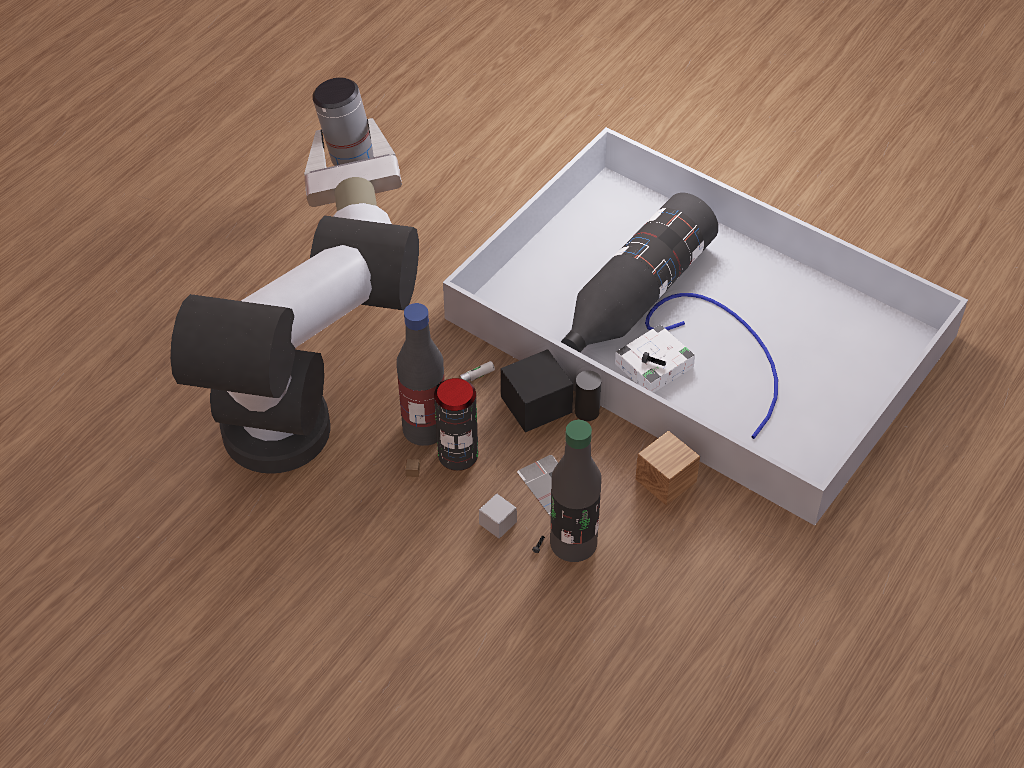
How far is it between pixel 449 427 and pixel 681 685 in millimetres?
432

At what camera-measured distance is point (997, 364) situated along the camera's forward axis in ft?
7.181

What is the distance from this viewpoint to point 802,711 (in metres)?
1.850

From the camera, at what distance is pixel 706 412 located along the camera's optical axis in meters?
2.133

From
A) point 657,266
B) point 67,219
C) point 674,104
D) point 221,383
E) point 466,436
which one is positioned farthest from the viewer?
point 674,104

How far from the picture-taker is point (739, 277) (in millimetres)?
2293

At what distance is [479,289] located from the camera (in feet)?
7.480

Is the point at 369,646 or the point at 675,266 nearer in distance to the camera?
the point at 369,646

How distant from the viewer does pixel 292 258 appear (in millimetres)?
2326

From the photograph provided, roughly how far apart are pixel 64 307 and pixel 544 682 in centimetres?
91.0

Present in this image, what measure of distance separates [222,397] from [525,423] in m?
0.398

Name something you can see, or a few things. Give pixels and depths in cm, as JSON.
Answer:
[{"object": "block", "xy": [667, 467], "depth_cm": 200.8}]

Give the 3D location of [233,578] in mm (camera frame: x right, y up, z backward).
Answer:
(-347, -242, -1971)

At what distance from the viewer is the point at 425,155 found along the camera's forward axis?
2467 millimetres

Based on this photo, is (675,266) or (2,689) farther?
(675,266)

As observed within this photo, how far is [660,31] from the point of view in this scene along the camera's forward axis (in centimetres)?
266.1

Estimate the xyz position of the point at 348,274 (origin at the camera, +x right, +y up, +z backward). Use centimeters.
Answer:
(-20.4, 13.7, -197.6)

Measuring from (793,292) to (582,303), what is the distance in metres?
0.327
